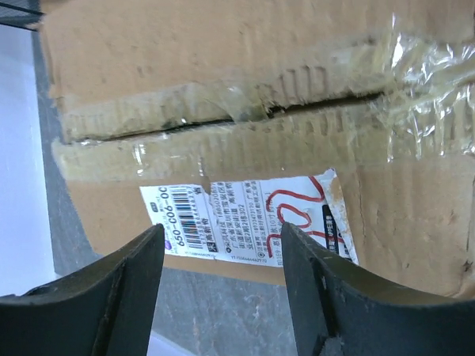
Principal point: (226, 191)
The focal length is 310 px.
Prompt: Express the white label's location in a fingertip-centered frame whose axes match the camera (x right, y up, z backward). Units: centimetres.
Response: (0.5, 0.1, -2.4)

